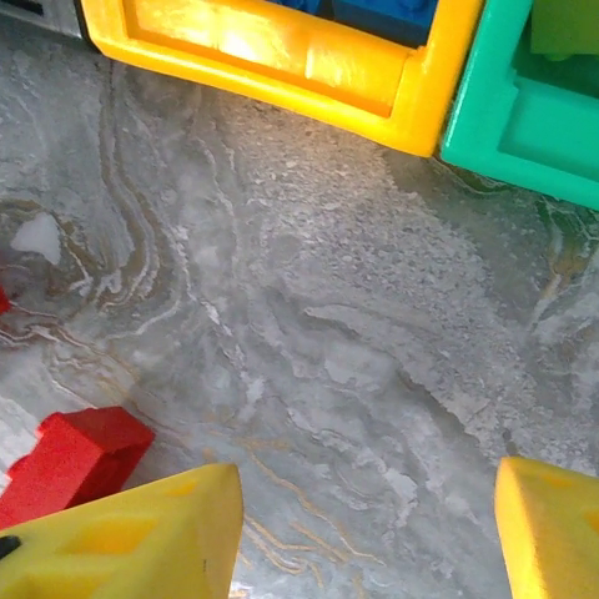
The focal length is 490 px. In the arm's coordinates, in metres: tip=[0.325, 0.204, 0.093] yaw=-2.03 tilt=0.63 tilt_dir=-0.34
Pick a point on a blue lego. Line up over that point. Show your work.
Blue lego: at (402, 21)
Spot straight below the gripper: (387, 442)
Error right in the picture ≈ 0.009 m
Error up in the picture ≈ 0.124 m
Picture right, in the arm's axes = (cos(yaw), sin(yaw)) = (cos(-2.03), sin(-2.03)) = (-0.443, -0.896)
Picture up, in the arm's axes = (-sin(yaw), cos(yaw)) = (0.896, -0.443)
Move = error right · picture right + error up · picture up = 0.009 · (-0.443, -0.896) + 0.124 · (0.896, -0.443) = (0.107, -0.063) m
Target = tip + move = (0.325, 0.204) + (0.107, -0.063) = (0.432, 0.141) m
Distance to move = √(0.107² + (-0.063)²) = 0.124 m
Lined up before the move (within 0.02 m)? 0.124 ≥ 0.02, so no
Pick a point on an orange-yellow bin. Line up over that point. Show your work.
Orange-yellow bin: at (341, 75)
Spot straight below the gripper: (387, 442)
Error right in the picture ≈ -0.009 m
Error up in the picture ≈ 0.109 m
Picture right, in the arm's axes = (cos(yaw), sin(yaw)) = (cos(-2.03), sin(-2.03)) = (-0.443, -0.896)
Picture up, in the arm's axes = (-sin(yaw), cos(yaw)) = (0.896, -0.443)
Move = error right · picture right + error up · picture up = -0.009 · (-0.443, -0.896) + 0.109 · (0.896, -0.443) = (0.102, -0.040) m
Target = tip + move = (0.325, 0.204) + (0.102, -0.040) = (0.427, 0.164) m
Distance to move = √(0.102² + (-0.040)²) = 0.110 m
Lined up before the move (within 0.02 m)? 0.110 ≥ 0.02, so no
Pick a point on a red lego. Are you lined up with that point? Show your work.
Red lego: at (85, 454)
Spot straight below the gripper: (387, 442)
Error right in the picture ≈ -0.088 m
Error up in the picture ≈ 0.000 m
Picture right, in the arm's axes = (cos(yaw), sin(yaw)) = (cos(-2.03), sin(-2.03)) = (-0.443, -0.896)
Picture up, in the arm's axes = (-sin(yaw), cos(yaw)) = (0.896, -0.443)
Move = error right · picture right + error up · picture up = -0.088 · (-0.443, -0.896) + 0.000 · (0.896, -0.443) = (0.039, 0.079) m
Target = tip + move = (0.325, 0.204) + (0.039, 0.079) = (0.364, 0.283) m
Distance to move = √(0.039² + 0.079²) = 0.088 m
Lined up (within 0.02 m)? 0.088 ≥ 0.02, so no
